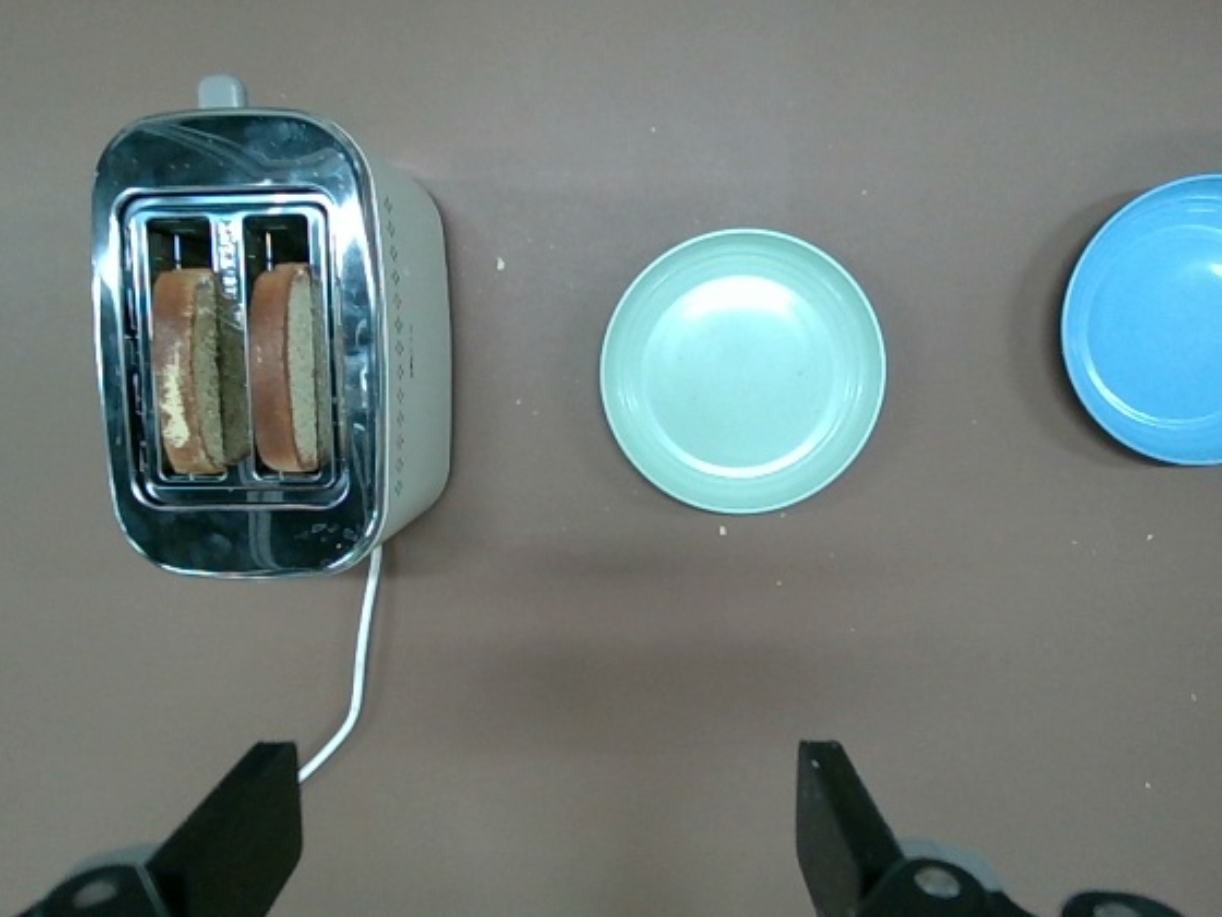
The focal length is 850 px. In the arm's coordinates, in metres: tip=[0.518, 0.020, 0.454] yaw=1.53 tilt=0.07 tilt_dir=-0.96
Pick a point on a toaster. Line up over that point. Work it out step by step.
Toaster: pixel (228, 188)
Spot straight below the gripper: (627, 445)
Error right in the image ≈ -0.197 m
Error up in the image ≈ 0.157 m
Image right, in the arm's axes = (cos(yaw), sin(yaw)) = (cos(1.53), sin(1.53)) = (0.041, 0.999)
Image up, in the arm's axes = (-sin(yaw), cos(yaw)) = (-0.999, 0.041)
Move = error right × image right + error up × image up = -0.197 × (0.041, 0.999) + 0.157 × (-0.999, 0.041) = (-0.165, -0.190) m
Goal = tip + move = (0.518, 0.020) + (-0.165, -0.190) = (0.353, -0.170) m
Distance to move = √((-0.165)² + (-0.190)²) = 0.252 m
Lined up to begin with (within 0.02 m)? 0.252 ≥ 0.02, so no
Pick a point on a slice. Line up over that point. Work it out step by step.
Slice: pixel (284, 374)
Spot straight below the gripper: (627, 445)
Error right in the image ≈ -0.156 m
Error up in the image ≈ 0.064 m
Image right, in the arm's axes = (cos(yaw), sin(yaw)) = (cos(1.53), sin(1.53)) = (0.041, 0.999)
Image up, in the arm's axes = (-sin(yaw), cos(yaw)) = (-0.999, 0.041)
Move = error right × image right + error up × image up = -0.156 × (0.041, 0.999) + 0.064 × (-0.999, 0.041) = (-0.070, -0.153) m
Goal = tip + move = (0.518, 0.020) + (-0.070, -0.153) = (0.448, -0.133) m
Distance to move = √((-0.070)² + (-0.153)²) = 0.168 m
Lined up to begin with (within 0.02 m)? 0.168 ≥ 0.02, so no
